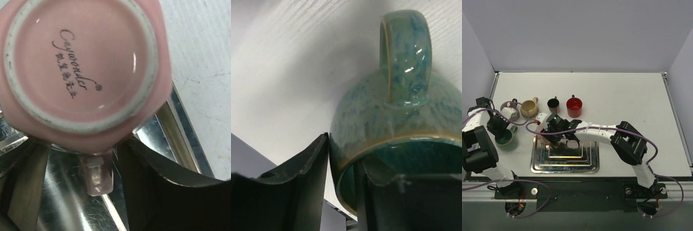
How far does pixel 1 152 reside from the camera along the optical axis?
7.00 inches

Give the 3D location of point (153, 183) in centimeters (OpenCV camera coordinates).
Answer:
(1.2, 2.1, 7.5)

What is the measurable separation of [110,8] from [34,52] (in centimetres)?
2.8

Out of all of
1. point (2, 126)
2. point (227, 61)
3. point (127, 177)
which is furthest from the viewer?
point (227, 61)

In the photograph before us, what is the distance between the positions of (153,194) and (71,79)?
44 millimetres

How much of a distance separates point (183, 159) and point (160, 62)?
5.42 inches

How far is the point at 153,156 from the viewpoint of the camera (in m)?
0.10

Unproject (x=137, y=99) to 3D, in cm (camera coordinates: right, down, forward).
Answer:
(0.7, -0.5, 7.7)

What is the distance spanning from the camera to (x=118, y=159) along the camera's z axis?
14.5cm

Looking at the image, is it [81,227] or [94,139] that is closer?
[94,139]

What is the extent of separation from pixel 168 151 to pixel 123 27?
14.1 centimetres

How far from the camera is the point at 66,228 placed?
7.72 inches

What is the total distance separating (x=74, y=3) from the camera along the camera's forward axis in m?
0.07

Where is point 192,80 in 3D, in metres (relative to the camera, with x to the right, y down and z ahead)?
(0.062, -0.028, 0.195)

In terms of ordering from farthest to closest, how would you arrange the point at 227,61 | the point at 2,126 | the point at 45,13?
the point at 227,61, the point at 2,126, the point at 45,13

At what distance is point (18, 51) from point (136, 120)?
45 mm

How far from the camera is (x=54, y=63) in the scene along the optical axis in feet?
0.24

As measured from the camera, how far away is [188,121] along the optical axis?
0.647 feet

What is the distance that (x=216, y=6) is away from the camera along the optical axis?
189 mm

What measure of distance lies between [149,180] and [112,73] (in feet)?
0.12

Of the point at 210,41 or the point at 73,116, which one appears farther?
the point at 210,41

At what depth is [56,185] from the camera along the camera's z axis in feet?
0.62

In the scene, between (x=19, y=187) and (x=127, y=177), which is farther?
(x=127, y=177)
